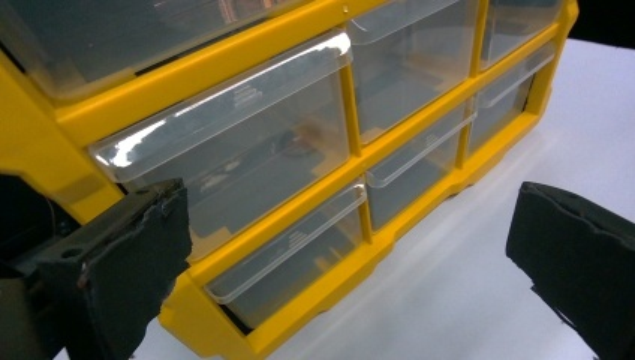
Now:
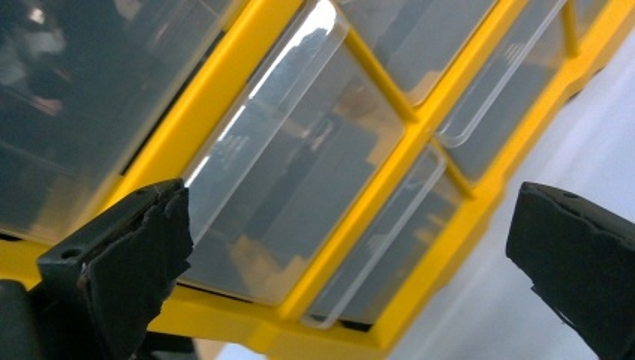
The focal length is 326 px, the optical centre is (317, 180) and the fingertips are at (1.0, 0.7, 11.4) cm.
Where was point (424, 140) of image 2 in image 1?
[358, 172]
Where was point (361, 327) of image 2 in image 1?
[242, 329]
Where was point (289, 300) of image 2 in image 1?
[200, 265]
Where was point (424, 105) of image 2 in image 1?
[367, 147]
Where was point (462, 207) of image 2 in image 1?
[359, 247]
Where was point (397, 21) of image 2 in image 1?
[376, 79]
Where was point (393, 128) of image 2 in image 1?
[339, 154]
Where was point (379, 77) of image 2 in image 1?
[350, 110]
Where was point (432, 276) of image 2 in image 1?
[314, 301]
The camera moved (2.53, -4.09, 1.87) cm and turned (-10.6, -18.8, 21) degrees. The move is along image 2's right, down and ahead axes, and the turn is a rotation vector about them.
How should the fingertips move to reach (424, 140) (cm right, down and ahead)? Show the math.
Same point in image 1: (358, 172)
Lens distortion: small
With the camera's turn undone = (358, 172) rotated by (10.6, 18.8, -21) degrees = (458, 70)
Disparity in y = 70 - 140 = -70 px
Pixels from centre = 70 - 180 = -110 px
Depth = (focal length * move down - pixels from centre * move ahead) / disparity = (326 * (-4.09) - (-110) * 1.87) / (-70) = (-1333.34 - (-205.7)) / (-70) = -1127.64 / (-70) = 16.1 cm
Right of the camera = (x - centre x) * depth / focal length = (424 - 317) * 16.1 / 326 = 5.3 cm
Down from the camera = (y - centre y) * depth / focal length = (140 - 180) * 16.1 / 326 = -2.0 cm
Offset = (right, down, depth) - fingertips = (5.3, -2.0, 16.1) - (1.0, 0.7, 11.4) = (4.3, -2.7, 4.7) cm
Is that point where the fingertips would close? no
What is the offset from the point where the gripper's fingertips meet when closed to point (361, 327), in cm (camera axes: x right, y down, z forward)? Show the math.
Same point in image 1: (242, 329)
Lens distortion: small
With the camera's turn undone = (242, 329) rotated by (10.6, 18.8, -21) degrees = (394, 259)
Disparity in y = 259 - 327 = -68 px
Pixels from centre = 259 - 180 = 79 px
Depth = (focal length * move down - pixels from centre * move ahead) / disparity = (326 * (-4.09) - 79 * 1.87) / (-68) = (-1333.34 - 147.73) / (-68) = -1481.07 / (-68) = 21.8 cm
Right of the camera = (x - centre x) * depth / focal length = (361 - 317) * 21.8 / 326 = 2.9 cm
Down from the camera = (y - centre y) * depth / focal length = (327 - 180) * 21.8 / 326 = 9.8 cm
Offset = (right, down, depth) - fingertips = (2.9, 9.8, 21.8) - (1.0, 0.7, 11.4) = (1.9, 9.1, 10.4) cm
Is that point where the fingertips would close? no
